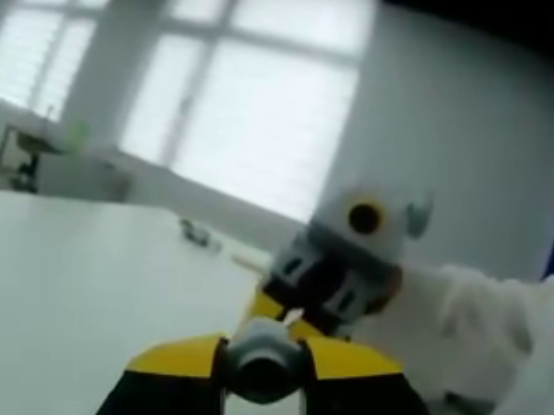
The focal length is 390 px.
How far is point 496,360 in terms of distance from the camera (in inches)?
12.62

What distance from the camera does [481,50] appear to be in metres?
2.179

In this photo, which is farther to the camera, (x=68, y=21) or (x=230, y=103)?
(x=68, y=21)

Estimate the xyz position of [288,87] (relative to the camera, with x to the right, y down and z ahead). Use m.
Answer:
(0.081, -0.783, 2.454)

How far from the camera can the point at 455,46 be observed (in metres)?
2.218

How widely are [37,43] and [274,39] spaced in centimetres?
234.0

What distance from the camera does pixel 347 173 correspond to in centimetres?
237.0

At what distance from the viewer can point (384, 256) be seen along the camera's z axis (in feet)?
0.954

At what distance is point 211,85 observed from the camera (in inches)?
100.82

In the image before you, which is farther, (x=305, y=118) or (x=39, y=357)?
(x=305, y=118)

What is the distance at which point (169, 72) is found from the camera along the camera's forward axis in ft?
8.621

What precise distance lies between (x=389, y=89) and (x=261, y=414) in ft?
7.152

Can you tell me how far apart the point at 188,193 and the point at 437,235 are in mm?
1647

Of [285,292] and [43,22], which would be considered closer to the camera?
[285,292]

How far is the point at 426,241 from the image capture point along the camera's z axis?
7.415ft

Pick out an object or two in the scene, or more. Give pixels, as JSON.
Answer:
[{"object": "cable gland", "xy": [268, 362]}]

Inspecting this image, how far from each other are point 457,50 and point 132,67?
2369 mm

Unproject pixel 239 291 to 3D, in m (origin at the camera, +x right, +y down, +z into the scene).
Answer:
(-0.117, 0.267, 1.215)
